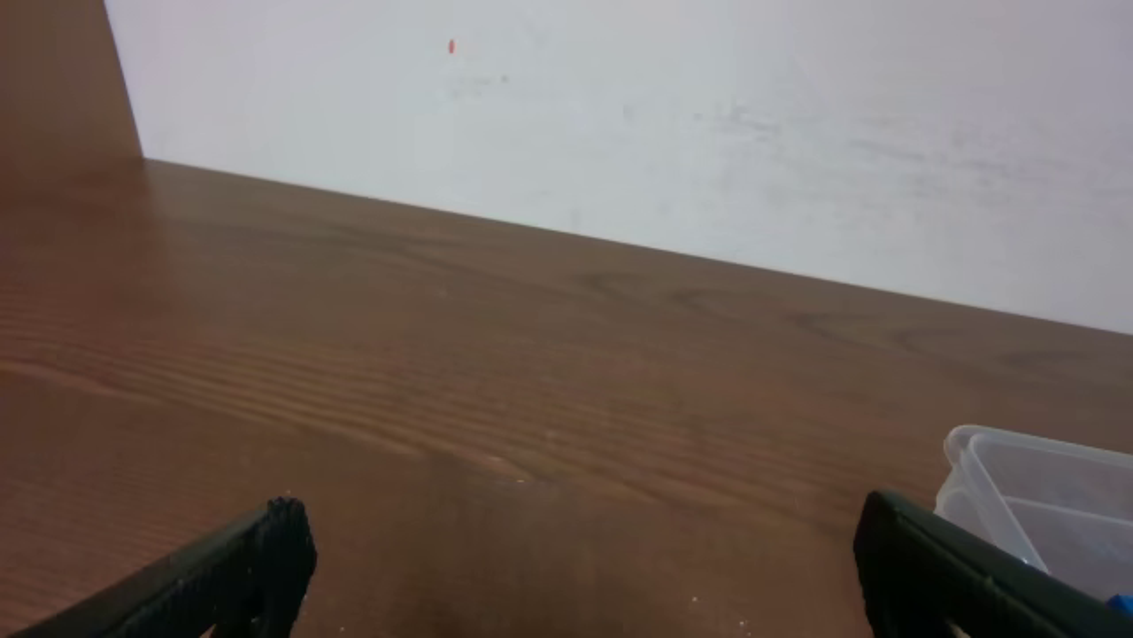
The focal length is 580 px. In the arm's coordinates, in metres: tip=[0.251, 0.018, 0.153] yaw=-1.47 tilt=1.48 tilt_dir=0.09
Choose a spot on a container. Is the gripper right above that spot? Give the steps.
Container: pixel (1036, 493)
Spot straight below the gripper: below the picture
Error right in the picture ≈ 0.227 m
Error up in the picture ≈ 0.116 m
Picture right, in the arm's axes = (cos(yaw), sin(yaw)) = (cos(-1.47), sin(-1.47)) = (0.101, -0.995)
Picture up, in the arm's axes = (-sin(yaw), cos(yaw)) = (0.995, 0.101)
Move = error right × picture right + error up × picture up = 0.227 × (0.101, -0.995) + 0.116 × (0.995, 0.101) = (0.138, -0.214) m
New position = tip + move = (0.251, 0.018) + (0.138, -0.214) = (0.389, -0.196) m
Length of the move = √(0.138² + (-0.214)²) = 0.255 m
Lined up (within 0.02 m)? 0.255 ≥ 0.02, so no
